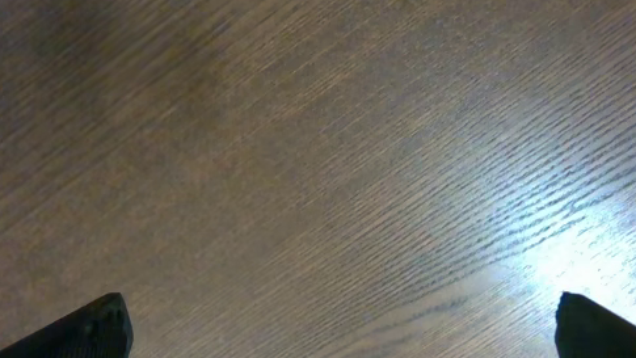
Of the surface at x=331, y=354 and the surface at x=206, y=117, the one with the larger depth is the surface at x=331, y=354.
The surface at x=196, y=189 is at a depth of 20.9 cm.
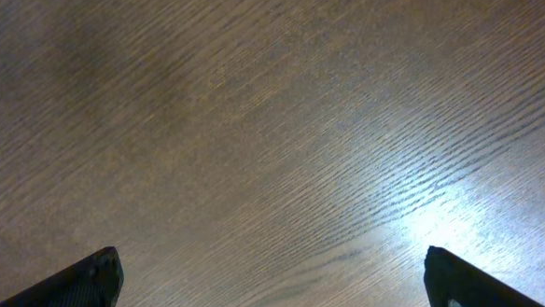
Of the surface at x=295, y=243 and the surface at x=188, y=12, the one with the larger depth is the surface at x=295, y=243.
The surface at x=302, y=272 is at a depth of 22.8 cm.
